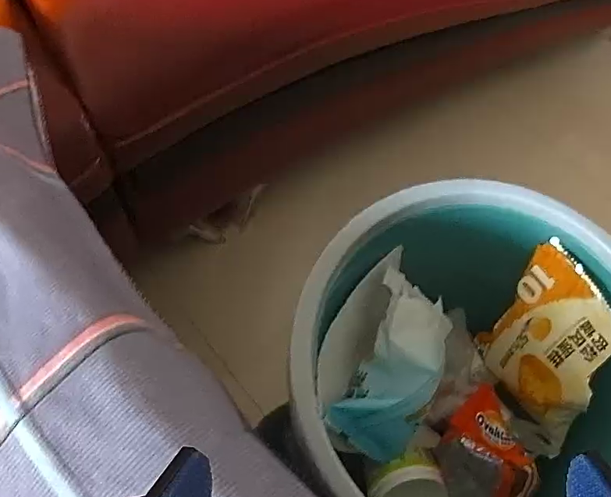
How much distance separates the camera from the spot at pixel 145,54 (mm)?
410 millimetres

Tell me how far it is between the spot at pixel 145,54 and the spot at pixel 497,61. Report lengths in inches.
25.8 inches

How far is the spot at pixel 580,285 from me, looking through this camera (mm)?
266 millimetres

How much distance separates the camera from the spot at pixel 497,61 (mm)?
803 millimetres

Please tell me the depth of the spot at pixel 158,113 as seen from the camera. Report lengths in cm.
42.8 centimetres

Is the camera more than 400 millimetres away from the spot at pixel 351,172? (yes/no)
Yes

